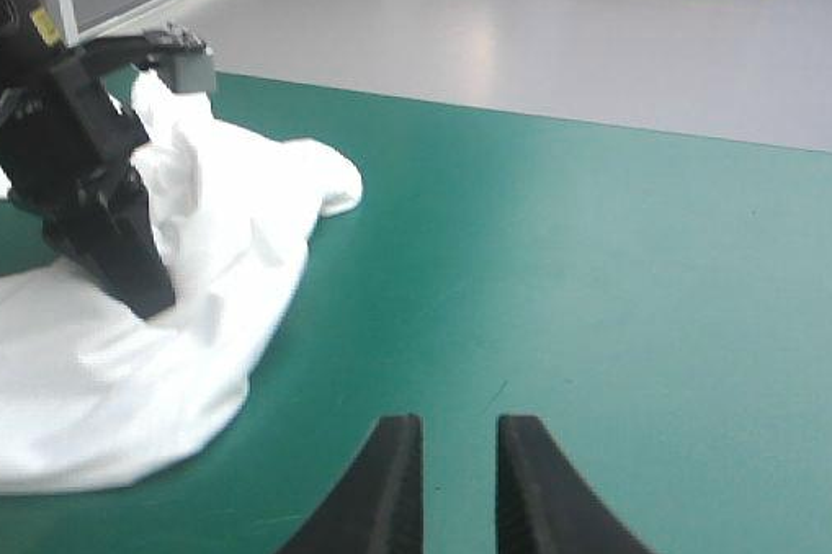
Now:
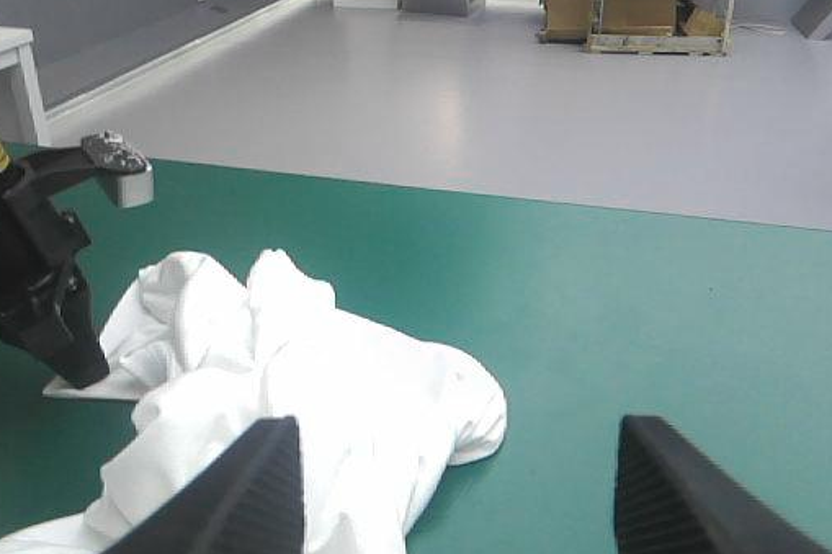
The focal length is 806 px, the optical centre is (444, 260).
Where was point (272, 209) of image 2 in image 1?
[299, 118]
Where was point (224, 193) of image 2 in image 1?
[252, 101]
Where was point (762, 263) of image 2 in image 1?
[797, 187]
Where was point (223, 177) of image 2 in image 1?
[251, 85]
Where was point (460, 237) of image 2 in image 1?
[488, 151]
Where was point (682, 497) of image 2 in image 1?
on the gripper
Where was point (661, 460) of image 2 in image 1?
on the gripper
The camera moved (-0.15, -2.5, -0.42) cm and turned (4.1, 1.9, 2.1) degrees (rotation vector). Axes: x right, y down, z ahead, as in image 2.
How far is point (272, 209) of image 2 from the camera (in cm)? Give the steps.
In image 1: (299, 118)
Lens distortion: small
Corrected for the turn = (299, 118) rotated by (-4.1, -1.9, -2.1) degrees = (269, 182)
Parallax in y = 182 - 209 = -27 px
Pixels from centre = 182 - 260 = -78 px
Depth = (focal length * move down - pixels from centre * move ahead) / parallax = (806 * (-2.5) - (-78) * (-0.42)) / (-27) = (-2015 - 32.76) / (-27) = -2047.76 / (-27) = 75.8 cm
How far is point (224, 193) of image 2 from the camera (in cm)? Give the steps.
In image 1: (252, 101)
Lens distortion: small
Corrected for the turn = (252, 101) rotated by (-4.1, -1.9, -2.1) degrees = (221, 167)
Parallax in y = 167 - 193 = -26 px
Pixels from centre = 167 - 260 = -93 px
Depth = (focal length * move down - pixels from centre * move ahead) / parallax = (806 * (-2.5) - (-93) * (-0.42)) / (-26) = (-2015 - 39.06) / (-26) = -2054.06 / (-26) = 79.0 cm
